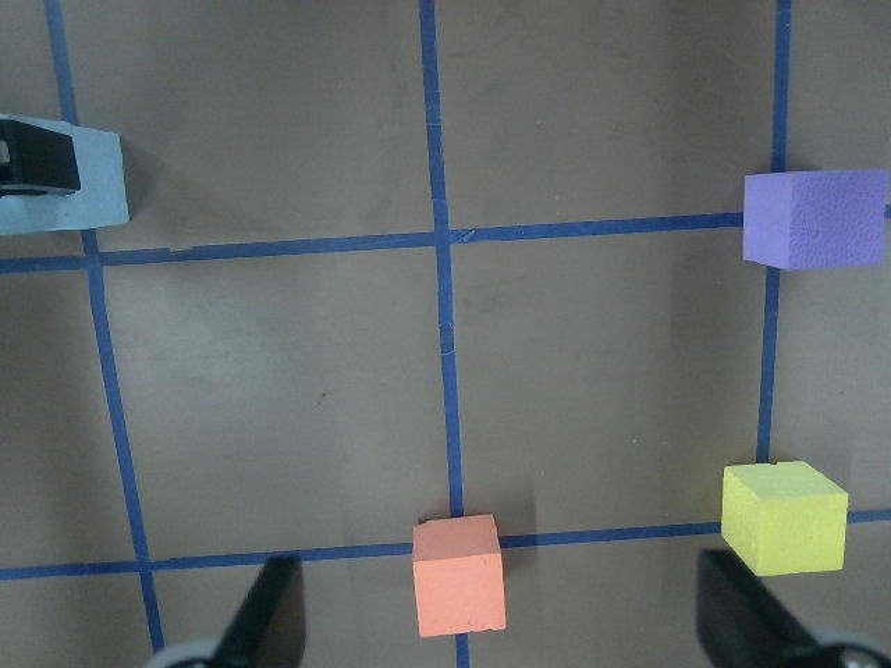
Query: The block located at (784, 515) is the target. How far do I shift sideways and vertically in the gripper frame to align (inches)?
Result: right 8.5 inches, down 3.8 inches
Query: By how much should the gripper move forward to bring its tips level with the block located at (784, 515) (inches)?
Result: 10.6 inches
